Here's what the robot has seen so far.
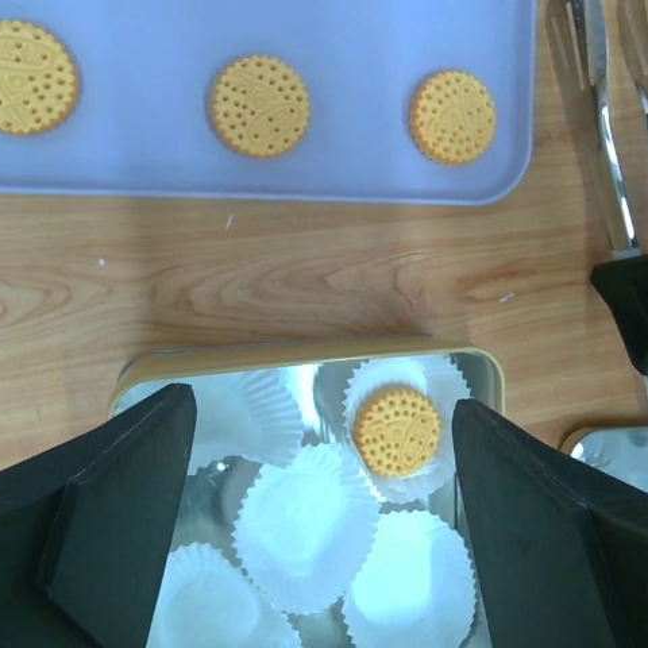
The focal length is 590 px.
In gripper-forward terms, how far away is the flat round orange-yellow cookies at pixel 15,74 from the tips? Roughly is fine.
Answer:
6 inches.
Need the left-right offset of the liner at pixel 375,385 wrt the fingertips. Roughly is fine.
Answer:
Right: 1 inch.
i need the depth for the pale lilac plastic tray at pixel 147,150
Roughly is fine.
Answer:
11 inches.
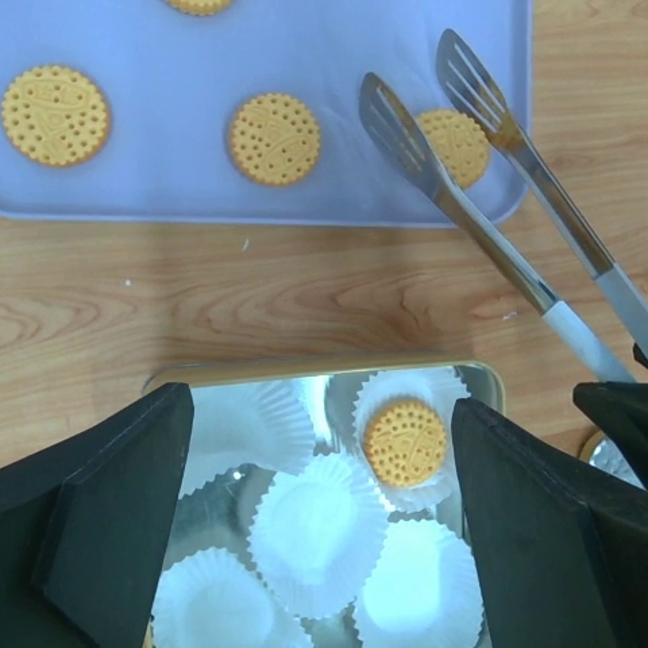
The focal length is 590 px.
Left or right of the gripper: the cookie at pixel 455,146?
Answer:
Right.
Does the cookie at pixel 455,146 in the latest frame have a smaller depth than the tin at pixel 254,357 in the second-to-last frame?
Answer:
Nope.
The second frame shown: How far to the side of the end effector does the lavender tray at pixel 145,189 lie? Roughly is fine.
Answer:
Left: 4 inches.
